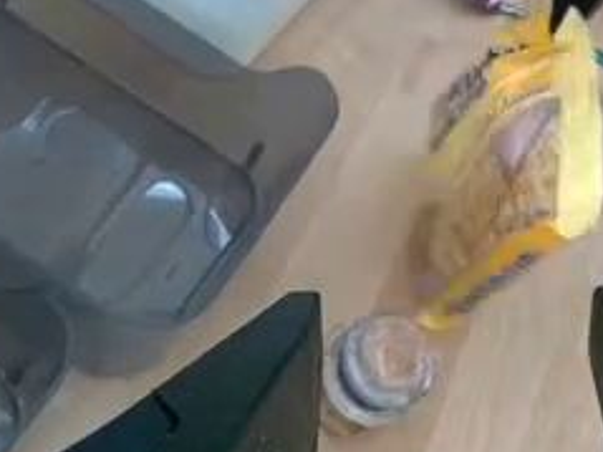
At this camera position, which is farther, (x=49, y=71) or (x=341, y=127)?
(x=341, y=127)

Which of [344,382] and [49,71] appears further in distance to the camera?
[49,71]

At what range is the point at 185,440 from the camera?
68 millimetres

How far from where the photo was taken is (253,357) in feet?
0.280

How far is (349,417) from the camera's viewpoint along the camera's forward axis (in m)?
0.335

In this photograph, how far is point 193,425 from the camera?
7.1 centimetres

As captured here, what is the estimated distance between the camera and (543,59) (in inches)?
12.31

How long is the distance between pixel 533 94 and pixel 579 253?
0.561 feet

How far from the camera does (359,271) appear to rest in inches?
15.70

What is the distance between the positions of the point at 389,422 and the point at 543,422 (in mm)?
81

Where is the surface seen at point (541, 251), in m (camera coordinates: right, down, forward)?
(0.086, 0.009, 0.286)

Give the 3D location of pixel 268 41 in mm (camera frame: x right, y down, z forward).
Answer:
(-16, -96, 423)

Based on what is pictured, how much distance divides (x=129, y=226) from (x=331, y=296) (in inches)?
3.83

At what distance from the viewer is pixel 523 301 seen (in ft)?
1.381

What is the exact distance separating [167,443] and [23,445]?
0.275 meters

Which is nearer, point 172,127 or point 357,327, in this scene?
point 357,327

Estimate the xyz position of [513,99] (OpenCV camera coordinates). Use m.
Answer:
(0.083, -0.049, 0.310)

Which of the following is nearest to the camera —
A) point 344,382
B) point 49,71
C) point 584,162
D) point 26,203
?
point 584,162

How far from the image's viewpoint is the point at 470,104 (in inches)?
13.29

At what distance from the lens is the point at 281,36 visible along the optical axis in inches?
17.91

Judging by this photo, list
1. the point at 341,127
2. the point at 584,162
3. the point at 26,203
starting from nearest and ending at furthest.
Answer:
the point at 584,162 → the point at 26,203 → the point at 341,127

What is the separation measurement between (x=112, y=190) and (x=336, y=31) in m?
0.170

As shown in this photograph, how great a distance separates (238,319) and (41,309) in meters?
0.111
